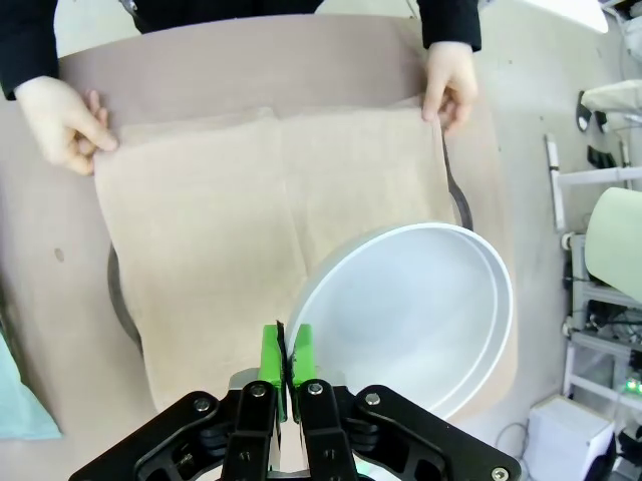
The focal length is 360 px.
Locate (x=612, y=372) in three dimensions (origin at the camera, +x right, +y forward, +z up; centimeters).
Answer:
(227.4, 197.8, -94.6)

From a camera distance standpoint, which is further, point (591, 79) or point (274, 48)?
point (591, 79)

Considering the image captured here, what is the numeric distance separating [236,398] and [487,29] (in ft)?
6.791

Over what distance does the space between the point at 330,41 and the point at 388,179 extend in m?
0.191

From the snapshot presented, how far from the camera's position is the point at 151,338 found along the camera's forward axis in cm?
35.6

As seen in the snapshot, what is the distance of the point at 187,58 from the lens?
36.7cm

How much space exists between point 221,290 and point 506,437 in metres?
2.060

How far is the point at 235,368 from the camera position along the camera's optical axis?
0.386m

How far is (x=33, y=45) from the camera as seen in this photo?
24.6 centimetres

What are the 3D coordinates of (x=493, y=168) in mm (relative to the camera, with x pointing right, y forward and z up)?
(258, 472, 114)

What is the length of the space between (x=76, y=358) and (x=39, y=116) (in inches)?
10.74

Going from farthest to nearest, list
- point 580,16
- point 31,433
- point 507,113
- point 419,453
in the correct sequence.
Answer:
point 580,16
point 507,113
point 31,433
point 419,453

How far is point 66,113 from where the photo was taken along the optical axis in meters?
0.281

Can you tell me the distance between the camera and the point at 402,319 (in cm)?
17.8

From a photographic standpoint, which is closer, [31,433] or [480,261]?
[480,261]

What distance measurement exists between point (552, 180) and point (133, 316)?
2020 millimetres

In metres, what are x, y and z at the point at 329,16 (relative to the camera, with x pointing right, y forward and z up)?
(0.021, 0.404, 0.299)

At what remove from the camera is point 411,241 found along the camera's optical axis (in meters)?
0.160

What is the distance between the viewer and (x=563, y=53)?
1696 millimetres

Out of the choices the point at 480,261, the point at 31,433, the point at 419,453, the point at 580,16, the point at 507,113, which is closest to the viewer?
the point at 419,453

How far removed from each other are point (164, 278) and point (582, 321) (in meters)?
2.112

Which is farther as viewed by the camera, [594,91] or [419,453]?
[594,91]

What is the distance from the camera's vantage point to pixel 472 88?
1.264 ft
